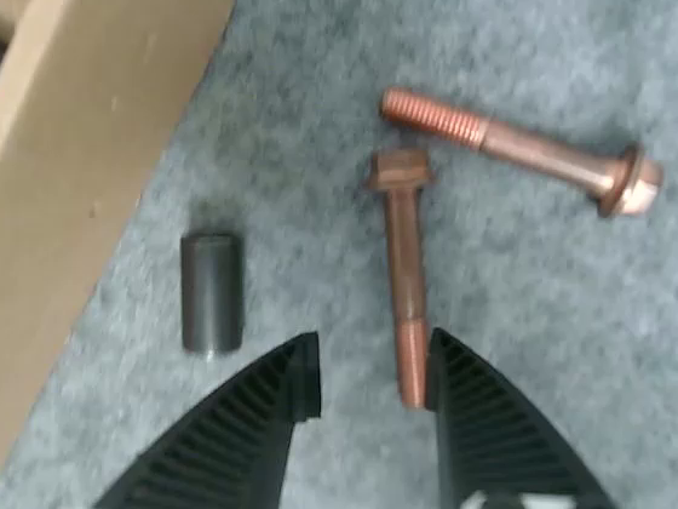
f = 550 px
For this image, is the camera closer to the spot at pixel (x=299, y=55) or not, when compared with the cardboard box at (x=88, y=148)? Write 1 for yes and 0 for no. 0
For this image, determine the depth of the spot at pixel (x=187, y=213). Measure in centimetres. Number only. 17
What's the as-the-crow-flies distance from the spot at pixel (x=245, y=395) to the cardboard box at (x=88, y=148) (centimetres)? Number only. 7
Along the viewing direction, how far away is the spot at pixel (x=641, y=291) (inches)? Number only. 6
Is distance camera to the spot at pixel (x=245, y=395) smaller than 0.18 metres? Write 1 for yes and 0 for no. 1
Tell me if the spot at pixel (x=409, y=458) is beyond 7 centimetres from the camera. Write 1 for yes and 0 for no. 1
